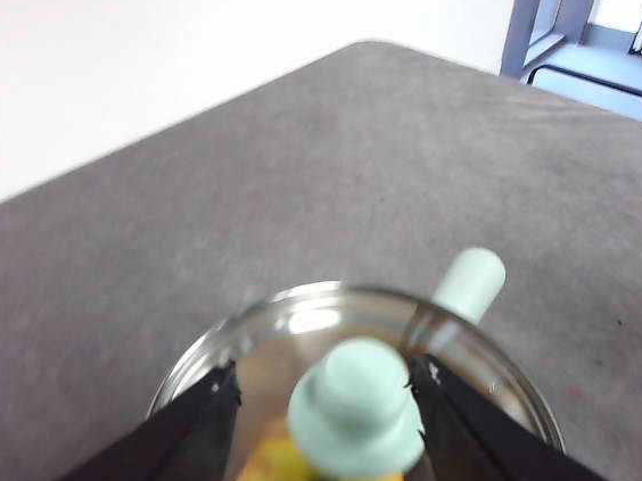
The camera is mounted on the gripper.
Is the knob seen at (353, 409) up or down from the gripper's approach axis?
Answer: Down
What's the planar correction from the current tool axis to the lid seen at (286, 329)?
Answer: Left: 2.0 cm / down: 4.7 cm
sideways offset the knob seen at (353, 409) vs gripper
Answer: Right: 0.7 cm
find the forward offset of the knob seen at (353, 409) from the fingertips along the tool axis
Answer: 3.1 cm
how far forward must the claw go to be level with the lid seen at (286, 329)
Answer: 10.6 cm
